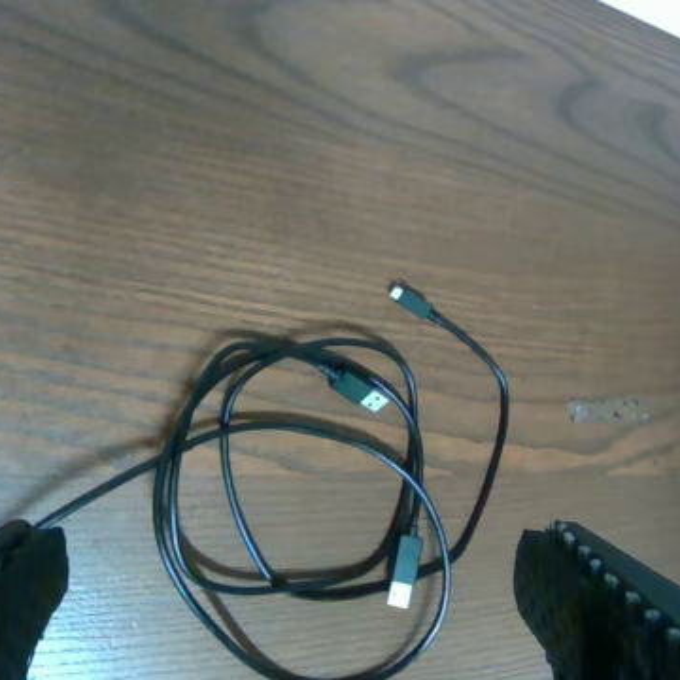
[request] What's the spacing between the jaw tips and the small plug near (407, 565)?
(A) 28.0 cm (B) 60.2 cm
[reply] A
